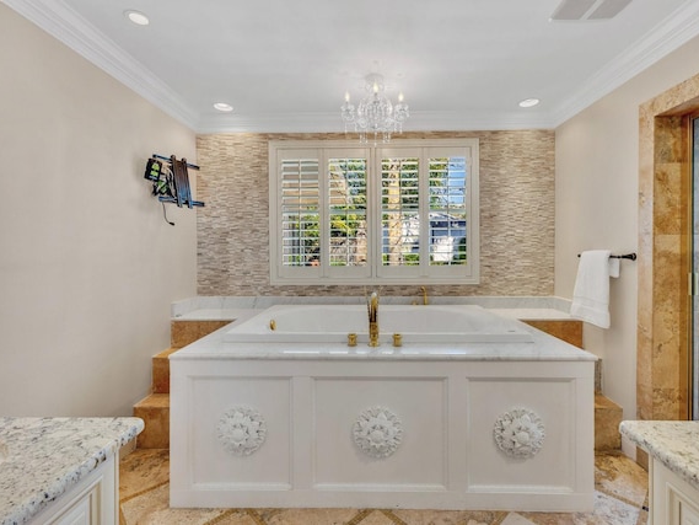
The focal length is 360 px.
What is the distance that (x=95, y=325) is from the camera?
6.80 ft

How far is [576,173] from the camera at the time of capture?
9.16 feet

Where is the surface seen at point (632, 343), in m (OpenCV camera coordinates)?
(1.76, 0.50, 2.19)

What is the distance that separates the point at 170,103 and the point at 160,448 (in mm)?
2467

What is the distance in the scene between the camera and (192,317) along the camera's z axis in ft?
9.54

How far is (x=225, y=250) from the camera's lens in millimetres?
3299

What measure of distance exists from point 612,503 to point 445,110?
9.32 feet

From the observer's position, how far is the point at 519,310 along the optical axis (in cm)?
310

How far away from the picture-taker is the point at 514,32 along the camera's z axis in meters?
1.95

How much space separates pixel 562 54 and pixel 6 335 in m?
3.25

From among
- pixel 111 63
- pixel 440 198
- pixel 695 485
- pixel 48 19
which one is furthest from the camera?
pixel 440 198

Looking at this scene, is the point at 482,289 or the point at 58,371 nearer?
the point at 58,371

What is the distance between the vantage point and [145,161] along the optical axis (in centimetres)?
254

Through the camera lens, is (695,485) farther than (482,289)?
No

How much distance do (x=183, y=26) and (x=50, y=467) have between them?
207 cm

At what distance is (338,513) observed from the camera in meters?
1.76

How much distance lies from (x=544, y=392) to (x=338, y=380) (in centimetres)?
102

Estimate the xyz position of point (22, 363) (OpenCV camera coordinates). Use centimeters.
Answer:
(-146, 45, 165)

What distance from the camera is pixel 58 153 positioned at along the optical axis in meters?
1.84

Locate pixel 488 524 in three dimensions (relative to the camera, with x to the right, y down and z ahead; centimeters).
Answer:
(65, 123, 167)

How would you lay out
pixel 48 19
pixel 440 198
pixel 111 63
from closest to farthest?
pixel 48 19, pixel 111 63, pixel 440 198

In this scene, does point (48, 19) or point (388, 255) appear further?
point (388, 255)

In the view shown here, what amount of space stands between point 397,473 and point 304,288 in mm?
1834
